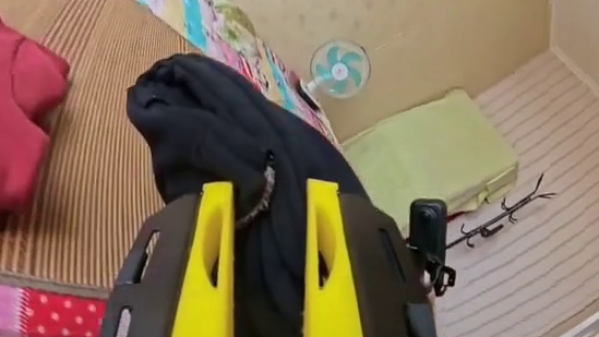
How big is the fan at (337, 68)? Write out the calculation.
Physical size: about 37.2 cm
Opposite edges: (311, 65), (370, 72)
Size in pixels = sqrt((370 - 311)^2 + (72 - 65)^2) = 59 px
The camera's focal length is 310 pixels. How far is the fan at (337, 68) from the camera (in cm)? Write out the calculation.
Depth = focal length * physical size / size in pixels = 310 * 37.2 / 59 = 195.5 cm
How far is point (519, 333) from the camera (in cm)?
192.1
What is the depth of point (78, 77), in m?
0.473
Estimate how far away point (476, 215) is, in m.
2.464
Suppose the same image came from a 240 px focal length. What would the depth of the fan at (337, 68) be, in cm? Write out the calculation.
Depth = focal length * physical size / size in pixels = 240 * 37.2 / 59 = 151.3 cm
